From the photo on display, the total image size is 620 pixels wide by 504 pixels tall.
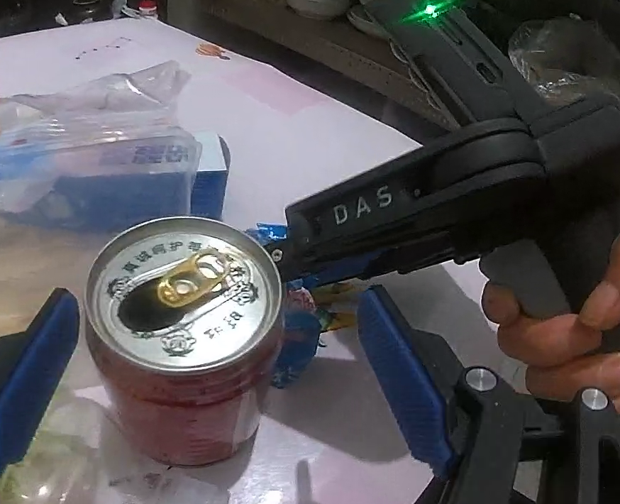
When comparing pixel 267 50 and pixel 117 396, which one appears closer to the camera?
pixel 117 396

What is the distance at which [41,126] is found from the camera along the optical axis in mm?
133

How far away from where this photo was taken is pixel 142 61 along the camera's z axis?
391 millimetres

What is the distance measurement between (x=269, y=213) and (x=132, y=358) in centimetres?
17.8

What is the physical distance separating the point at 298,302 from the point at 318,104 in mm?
245

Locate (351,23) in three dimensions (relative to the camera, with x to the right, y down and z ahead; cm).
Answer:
(11.2, -50.7, 89.3)

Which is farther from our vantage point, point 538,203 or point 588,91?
point 588,91

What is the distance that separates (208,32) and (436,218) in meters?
1.128

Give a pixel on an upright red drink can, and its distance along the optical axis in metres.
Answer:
[186,340], 0.108 metres

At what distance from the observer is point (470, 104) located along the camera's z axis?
12.7 cm

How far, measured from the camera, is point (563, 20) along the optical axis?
1.785ft

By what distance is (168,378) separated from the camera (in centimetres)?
10.2

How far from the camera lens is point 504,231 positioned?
12.1 cm

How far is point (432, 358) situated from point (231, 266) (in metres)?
0.064

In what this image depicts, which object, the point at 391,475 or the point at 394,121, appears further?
the point at 394,121

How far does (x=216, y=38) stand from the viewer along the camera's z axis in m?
1.067

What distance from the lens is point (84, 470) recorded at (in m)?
0.143

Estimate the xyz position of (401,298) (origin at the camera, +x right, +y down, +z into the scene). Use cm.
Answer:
(5.1, 2.7, 24.2)
